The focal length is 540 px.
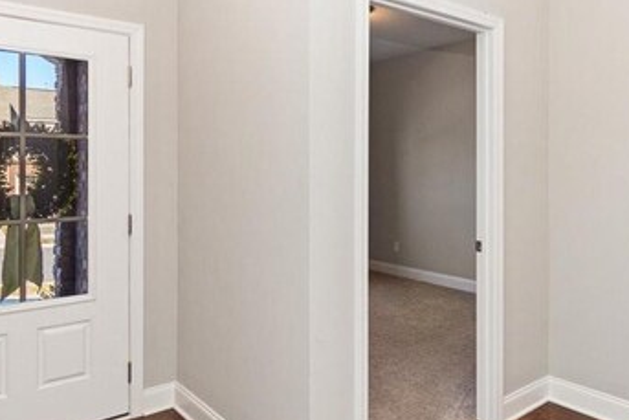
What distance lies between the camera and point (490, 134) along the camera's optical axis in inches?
107

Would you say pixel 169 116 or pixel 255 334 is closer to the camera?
pixel 255 334

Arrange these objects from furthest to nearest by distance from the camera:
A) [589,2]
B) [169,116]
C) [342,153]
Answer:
[169,116], [589,2], [342,153]

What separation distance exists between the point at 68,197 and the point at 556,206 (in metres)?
2.62

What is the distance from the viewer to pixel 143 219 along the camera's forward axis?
3.21 meters

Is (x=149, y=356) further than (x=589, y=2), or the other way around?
(x=149, y=356)

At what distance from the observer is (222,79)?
2755mm

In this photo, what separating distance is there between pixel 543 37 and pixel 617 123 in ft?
2.25

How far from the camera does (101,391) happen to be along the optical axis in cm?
315

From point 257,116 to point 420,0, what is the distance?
2.96 feet

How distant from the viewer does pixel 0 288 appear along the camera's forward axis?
9.56 feet

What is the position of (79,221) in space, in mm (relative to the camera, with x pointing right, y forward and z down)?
(-1164, 3070, 44)

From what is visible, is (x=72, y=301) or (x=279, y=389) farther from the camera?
(x=72, y=301)

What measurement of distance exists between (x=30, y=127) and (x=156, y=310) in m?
1.15

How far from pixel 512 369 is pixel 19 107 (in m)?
2.82

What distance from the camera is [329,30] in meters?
2.13

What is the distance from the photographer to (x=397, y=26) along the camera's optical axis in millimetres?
5227

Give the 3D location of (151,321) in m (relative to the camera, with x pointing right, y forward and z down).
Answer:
(-0.87, 3.28, 0.61)

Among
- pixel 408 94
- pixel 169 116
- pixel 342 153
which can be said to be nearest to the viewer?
pixel 342 153

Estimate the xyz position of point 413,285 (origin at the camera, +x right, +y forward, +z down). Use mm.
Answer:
(1204, 6388, 887)

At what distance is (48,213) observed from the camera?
2.99m

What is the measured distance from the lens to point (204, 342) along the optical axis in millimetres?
3013

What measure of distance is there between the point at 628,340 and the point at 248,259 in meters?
1.99
